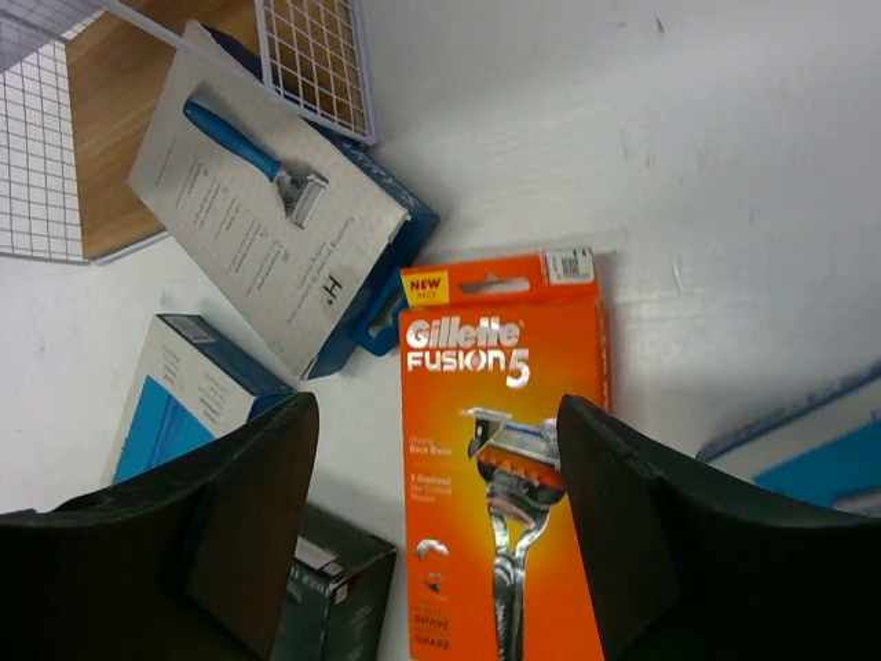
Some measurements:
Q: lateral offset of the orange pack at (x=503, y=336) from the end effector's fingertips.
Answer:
Right 3.3 cm.
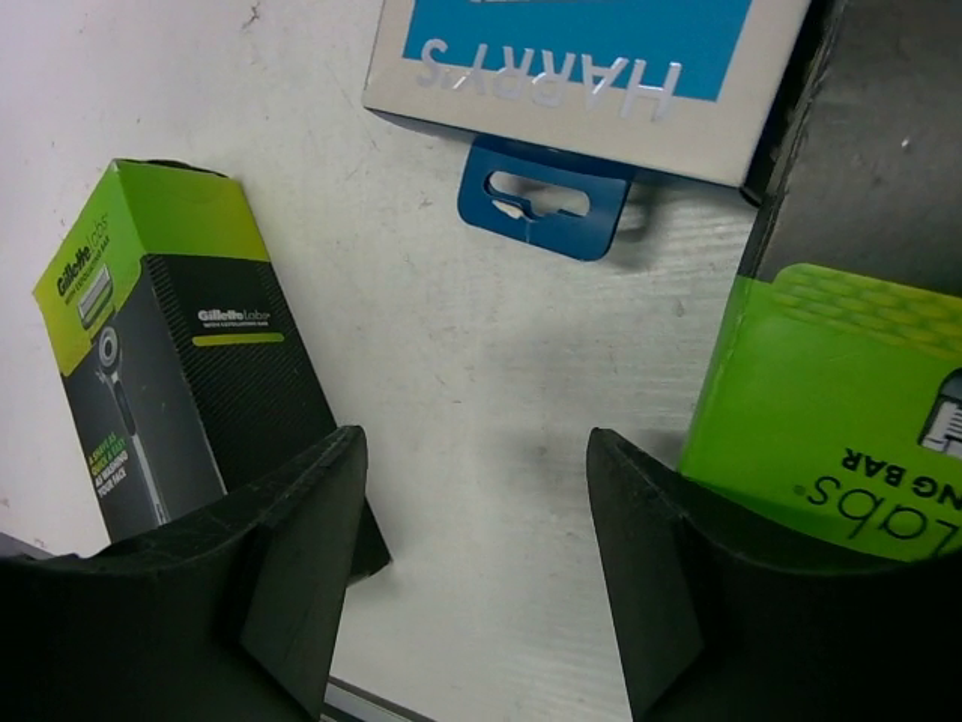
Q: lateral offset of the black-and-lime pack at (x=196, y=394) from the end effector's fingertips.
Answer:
Left 9.4 cm.
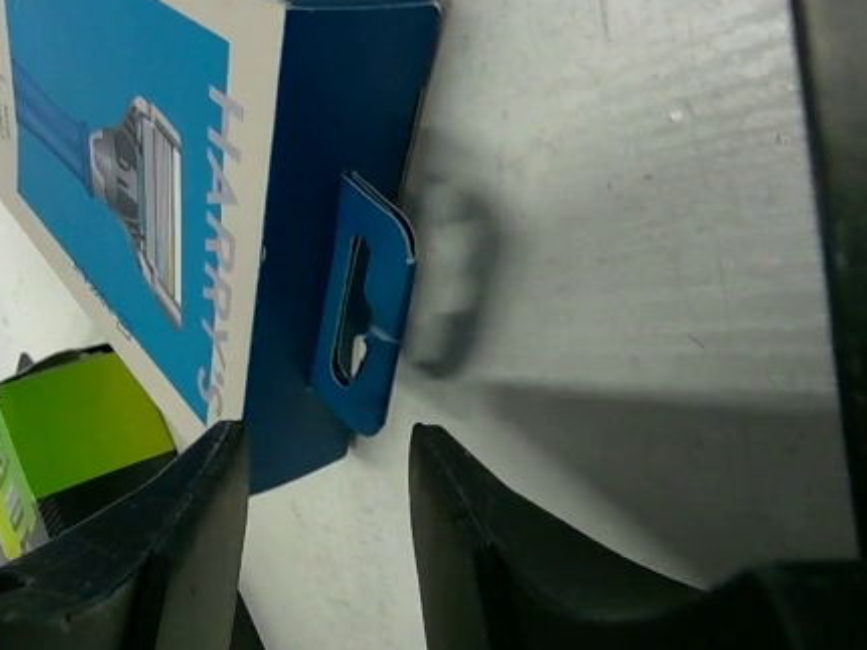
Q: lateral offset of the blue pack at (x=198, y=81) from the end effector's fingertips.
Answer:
Left 2.2 cm.
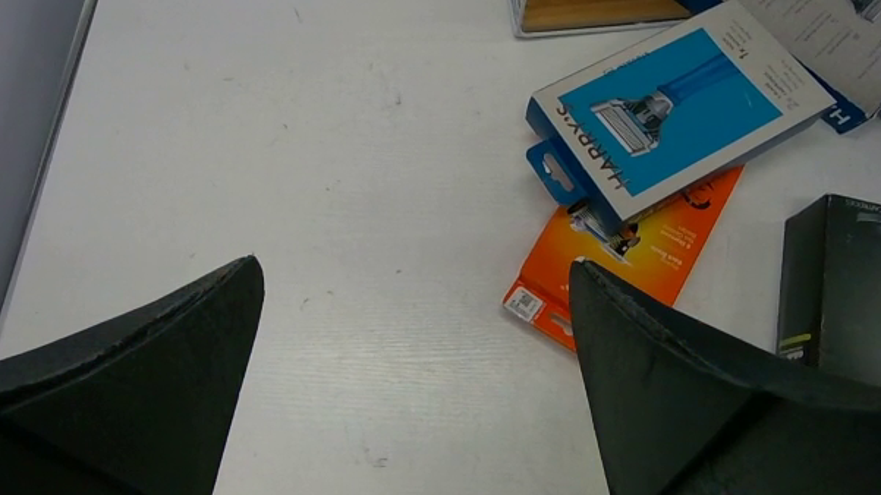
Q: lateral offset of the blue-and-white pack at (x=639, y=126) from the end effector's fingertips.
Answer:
Right 14.4 cm.
